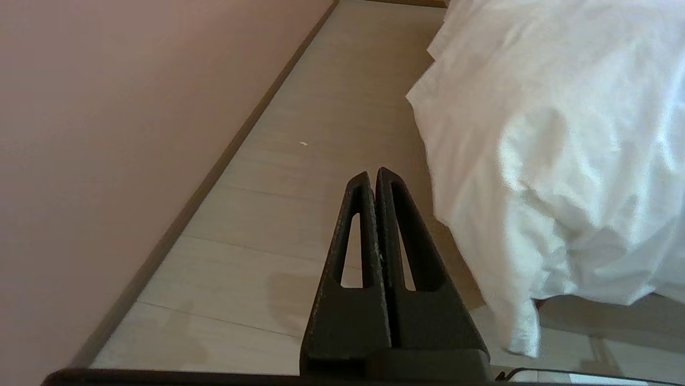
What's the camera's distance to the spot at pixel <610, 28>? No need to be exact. I'd say 0.39 m.
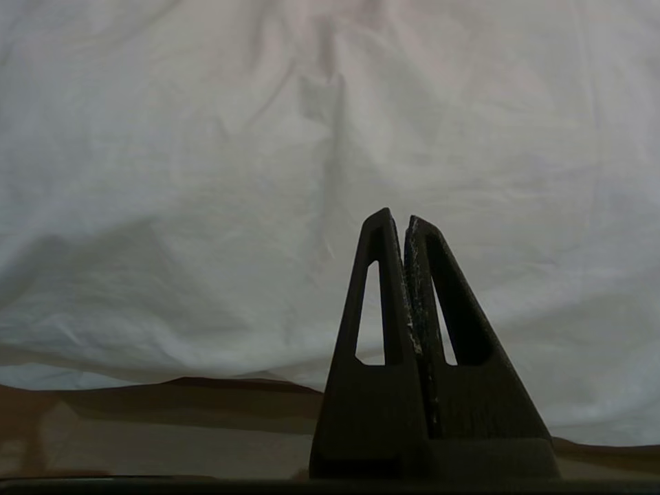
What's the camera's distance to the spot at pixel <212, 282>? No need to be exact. I'd say 0.32 m.
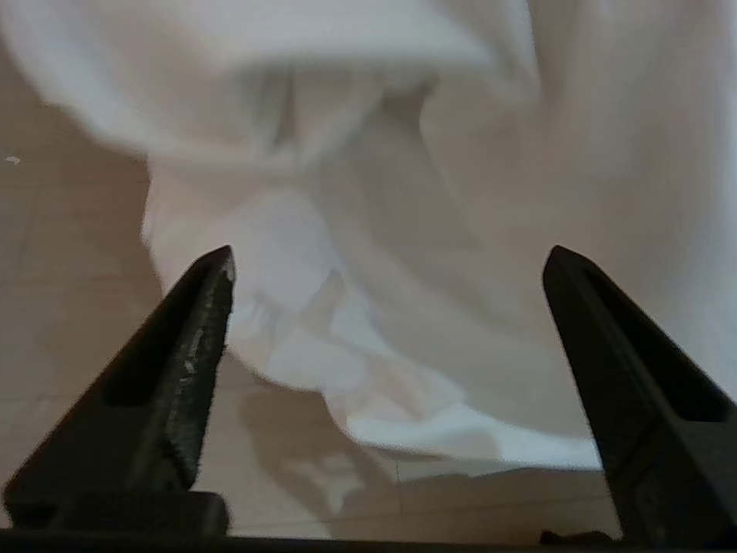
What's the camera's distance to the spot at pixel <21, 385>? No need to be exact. I'd say 0.71 m.
